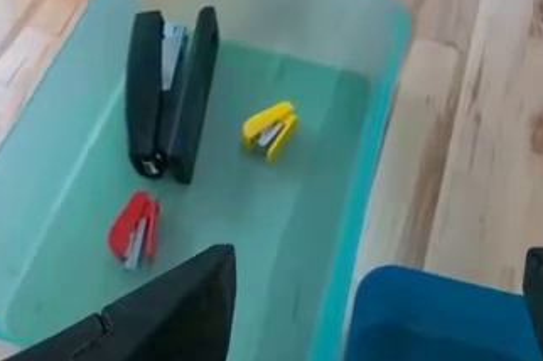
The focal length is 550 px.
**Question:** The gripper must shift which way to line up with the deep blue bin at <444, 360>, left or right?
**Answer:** right

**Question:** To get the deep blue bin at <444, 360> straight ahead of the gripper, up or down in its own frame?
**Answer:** down

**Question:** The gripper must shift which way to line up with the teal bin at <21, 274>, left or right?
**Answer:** left

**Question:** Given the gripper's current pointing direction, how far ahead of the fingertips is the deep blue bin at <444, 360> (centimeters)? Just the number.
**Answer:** 17

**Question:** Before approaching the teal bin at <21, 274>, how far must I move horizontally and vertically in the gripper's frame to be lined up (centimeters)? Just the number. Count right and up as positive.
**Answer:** [-19, -9]

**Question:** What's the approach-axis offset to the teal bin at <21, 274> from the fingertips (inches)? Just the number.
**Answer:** 7

